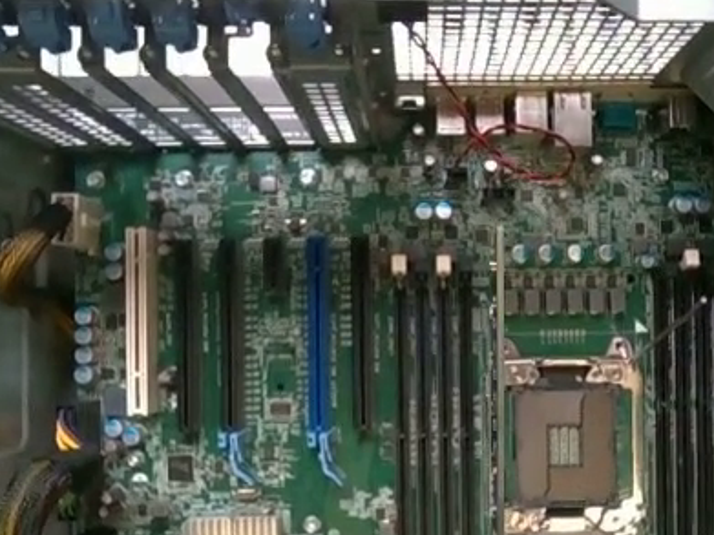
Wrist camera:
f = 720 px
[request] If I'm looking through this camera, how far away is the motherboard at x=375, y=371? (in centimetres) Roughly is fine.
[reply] approximately 34 centimeters
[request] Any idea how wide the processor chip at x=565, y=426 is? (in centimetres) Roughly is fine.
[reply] approximately 5 centimeters
